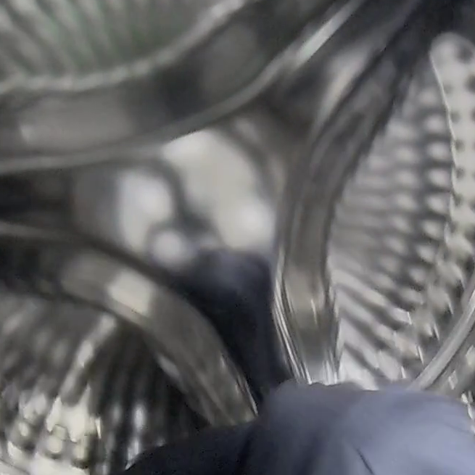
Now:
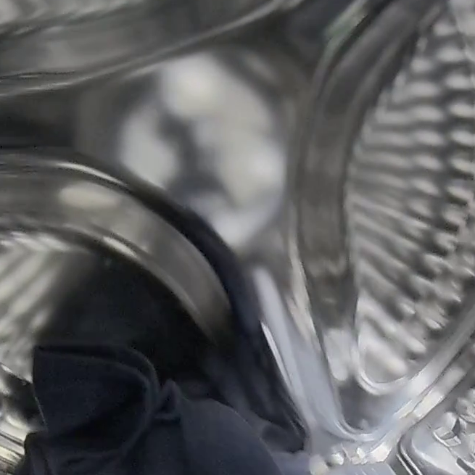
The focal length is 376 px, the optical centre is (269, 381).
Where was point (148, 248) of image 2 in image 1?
[143, 309]
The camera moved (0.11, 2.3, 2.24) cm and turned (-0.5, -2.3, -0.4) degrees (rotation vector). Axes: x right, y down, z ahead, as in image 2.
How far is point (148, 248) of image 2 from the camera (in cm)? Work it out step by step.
Same point in image 1: (143, 309)
Lens distortion: too large to triangulate
Depth by eye: about 17.9 cm
